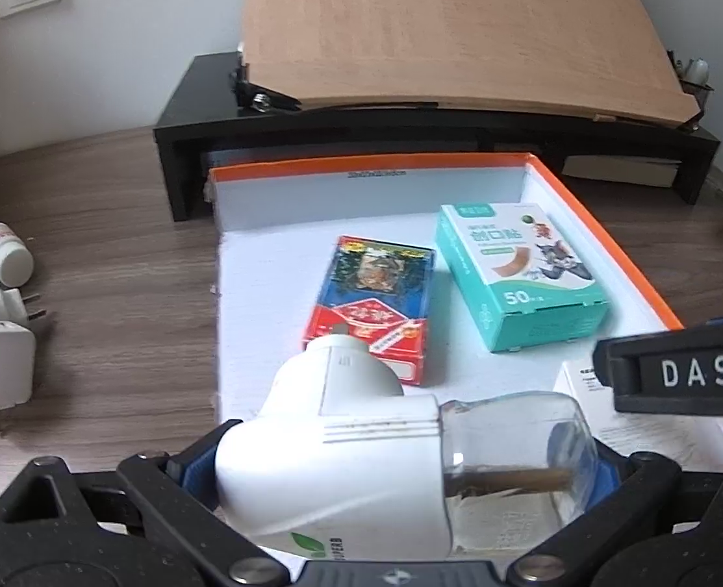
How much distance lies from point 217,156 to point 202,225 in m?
0.049

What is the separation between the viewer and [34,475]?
0.077 meters

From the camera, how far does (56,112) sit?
0.439m

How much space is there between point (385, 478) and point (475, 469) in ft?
0.061

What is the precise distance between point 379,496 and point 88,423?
7.27 inches

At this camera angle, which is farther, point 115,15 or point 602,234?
point 115,15

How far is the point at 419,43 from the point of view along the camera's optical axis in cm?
31.5

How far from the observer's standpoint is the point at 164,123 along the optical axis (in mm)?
285

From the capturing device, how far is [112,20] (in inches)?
15.38

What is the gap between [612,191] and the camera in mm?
391

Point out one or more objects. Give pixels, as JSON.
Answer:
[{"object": "clear bottle", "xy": [519, 471]}]

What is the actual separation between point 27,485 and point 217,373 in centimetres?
16.2

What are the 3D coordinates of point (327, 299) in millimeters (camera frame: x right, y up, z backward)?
(-17, -3, -246)

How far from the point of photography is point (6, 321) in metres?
0.212

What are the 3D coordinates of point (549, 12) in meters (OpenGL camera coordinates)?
(0.156, 0.245, -0.341)

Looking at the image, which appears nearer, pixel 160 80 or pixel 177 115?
pixel 177 115

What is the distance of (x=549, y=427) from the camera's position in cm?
9.9

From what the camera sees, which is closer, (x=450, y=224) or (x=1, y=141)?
(x=450, y=224)
